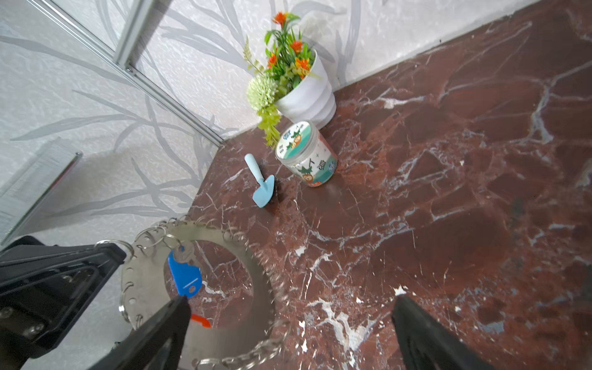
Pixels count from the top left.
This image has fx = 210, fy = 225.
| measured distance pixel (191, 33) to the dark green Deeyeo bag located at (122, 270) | Dark green Deeyeo bag not visible |
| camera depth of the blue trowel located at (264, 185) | 502 millimeters |
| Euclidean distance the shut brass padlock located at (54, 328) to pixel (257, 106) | No shut brass padlock in view |
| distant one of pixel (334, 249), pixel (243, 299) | Pixel (243, 299) |
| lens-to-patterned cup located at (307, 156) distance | 345 millimeters |
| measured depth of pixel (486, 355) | 179 millimeters |
